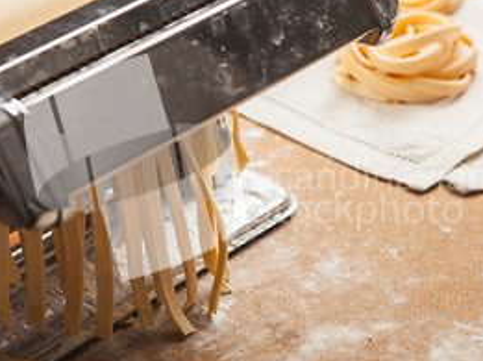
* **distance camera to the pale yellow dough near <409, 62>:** 26.8 in
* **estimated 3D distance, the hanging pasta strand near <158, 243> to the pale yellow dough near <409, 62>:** 8.3 in
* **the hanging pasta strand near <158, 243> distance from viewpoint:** 20.8 in
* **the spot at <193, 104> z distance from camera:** 17.7 in
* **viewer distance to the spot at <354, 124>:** 27.1 in
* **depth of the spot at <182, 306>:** 22.2 in
